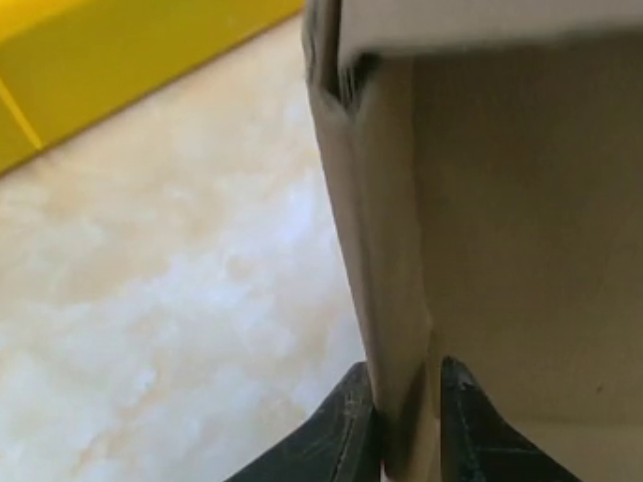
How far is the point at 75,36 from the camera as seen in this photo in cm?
22.6

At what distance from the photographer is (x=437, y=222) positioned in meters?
0.127

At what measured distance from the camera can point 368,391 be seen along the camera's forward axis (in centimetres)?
12.4

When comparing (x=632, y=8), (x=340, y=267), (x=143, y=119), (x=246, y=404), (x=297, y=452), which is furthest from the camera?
(x=143, y=119)

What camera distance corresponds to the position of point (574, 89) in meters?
0.106

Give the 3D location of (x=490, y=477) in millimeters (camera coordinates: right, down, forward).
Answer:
(20, 28, 84)

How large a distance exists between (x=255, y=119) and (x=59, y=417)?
0.372ft

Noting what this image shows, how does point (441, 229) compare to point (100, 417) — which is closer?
point (441, 229)

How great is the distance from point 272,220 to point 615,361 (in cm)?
11.3

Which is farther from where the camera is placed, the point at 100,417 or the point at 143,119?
the point at 143,119

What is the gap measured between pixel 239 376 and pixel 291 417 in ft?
0.063

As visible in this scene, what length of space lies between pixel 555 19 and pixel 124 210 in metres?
0.189

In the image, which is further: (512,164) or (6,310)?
(6,310)

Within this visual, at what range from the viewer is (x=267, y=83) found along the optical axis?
0.262 m

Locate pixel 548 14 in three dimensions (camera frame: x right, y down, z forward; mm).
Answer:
(21, -21, 68)

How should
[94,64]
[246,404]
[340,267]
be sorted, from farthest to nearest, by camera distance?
[94,64]
[340,267]
[246,404]

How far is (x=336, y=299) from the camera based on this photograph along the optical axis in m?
0.209

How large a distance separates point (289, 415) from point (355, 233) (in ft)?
0.362

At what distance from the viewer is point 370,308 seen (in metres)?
0.102

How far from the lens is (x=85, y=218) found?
0.237 m

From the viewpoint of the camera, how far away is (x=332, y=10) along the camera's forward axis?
0.077 metres

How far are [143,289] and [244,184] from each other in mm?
46

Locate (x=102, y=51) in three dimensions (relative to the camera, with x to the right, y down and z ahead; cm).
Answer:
(-6.6, -5.7, 23.6)
